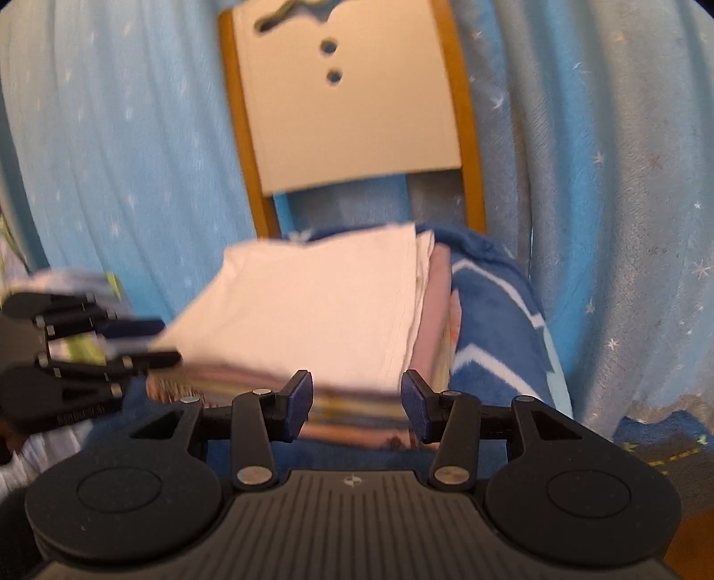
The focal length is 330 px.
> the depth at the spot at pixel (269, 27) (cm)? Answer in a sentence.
From the viewpoint of this photo, the spot at pixel (269, 27) is 40.5 centimeters away.
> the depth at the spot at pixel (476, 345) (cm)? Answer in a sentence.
From the viewpoint of this photo, the spot at pixel (476, 345) is 26.2 centimeters away.
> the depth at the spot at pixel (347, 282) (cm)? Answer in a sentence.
From the viewpoint of this photo, the spot at pixel (347, 282) is 26.0 centimeters away.
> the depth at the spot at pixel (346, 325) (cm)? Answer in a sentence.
From the viewpoint of this photo, the spot at pixel (346, 325) is 22.4 centimeters away.
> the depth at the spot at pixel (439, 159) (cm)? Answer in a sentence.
From the viewpoint of this photo, the spot at pixel (439, 159) is 42.1 centimeters away.
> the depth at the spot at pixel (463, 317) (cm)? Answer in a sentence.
From the viewpoint of this photo, the spot at pixel (463, 317) is 29.6 centimeters away.
